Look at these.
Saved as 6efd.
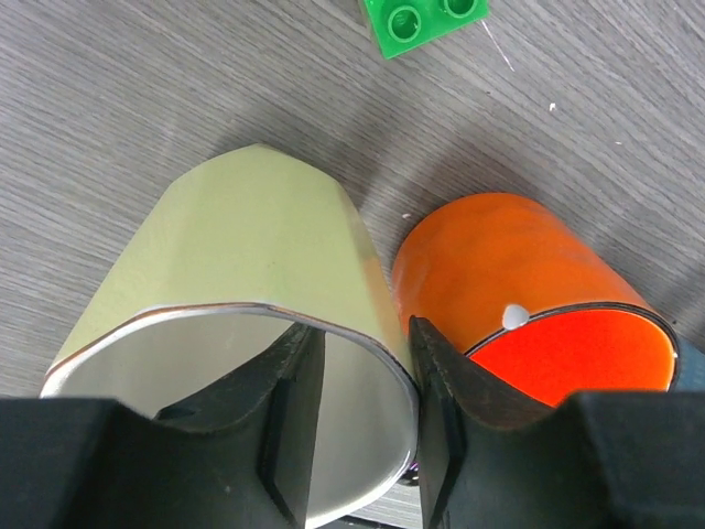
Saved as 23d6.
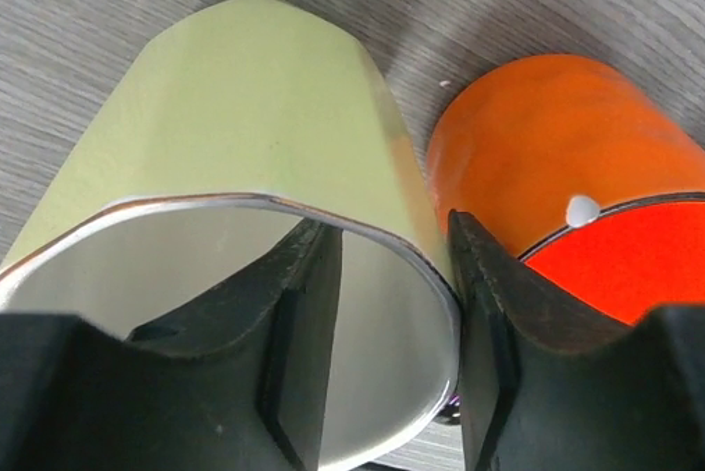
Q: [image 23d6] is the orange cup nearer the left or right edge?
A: right
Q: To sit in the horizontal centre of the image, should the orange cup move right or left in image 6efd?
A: left
